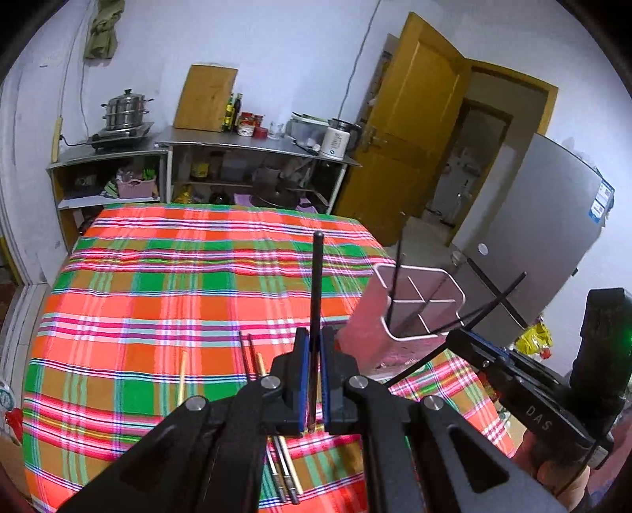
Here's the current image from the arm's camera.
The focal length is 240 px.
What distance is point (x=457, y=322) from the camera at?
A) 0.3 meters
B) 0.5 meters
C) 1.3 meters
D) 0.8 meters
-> A
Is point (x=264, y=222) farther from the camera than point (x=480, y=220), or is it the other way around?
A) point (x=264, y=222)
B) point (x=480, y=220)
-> B
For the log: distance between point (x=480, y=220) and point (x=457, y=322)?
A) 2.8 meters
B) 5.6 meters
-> A
